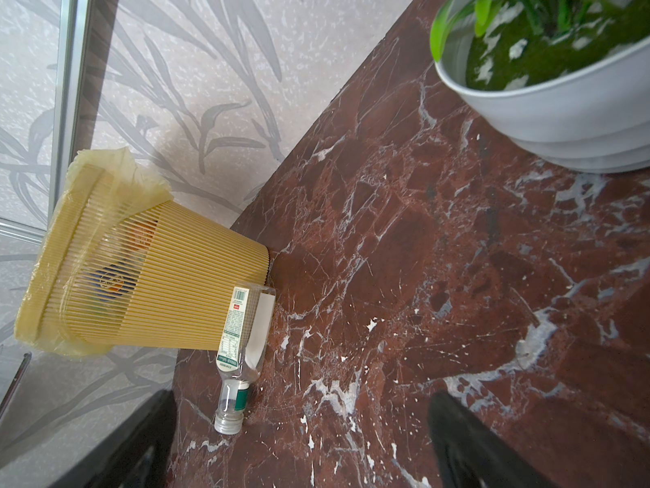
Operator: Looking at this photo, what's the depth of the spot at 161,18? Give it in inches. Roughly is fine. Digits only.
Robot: 16
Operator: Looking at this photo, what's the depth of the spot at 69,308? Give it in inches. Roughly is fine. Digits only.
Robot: 12
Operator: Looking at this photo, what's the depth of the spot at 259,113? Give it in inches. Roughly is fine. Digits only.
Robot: 21
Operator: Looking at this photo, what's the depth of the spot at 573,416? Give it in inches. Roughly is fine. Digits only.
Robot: 7
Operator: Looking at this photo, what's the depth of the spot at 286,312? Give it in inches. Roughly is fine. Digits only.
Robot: 16
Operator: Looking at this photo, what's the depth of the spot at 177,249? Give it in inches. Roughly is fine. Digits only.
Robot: 15
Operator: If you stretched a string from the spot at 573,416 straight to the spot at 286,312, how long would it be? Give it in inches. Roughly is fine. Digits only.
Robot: 12
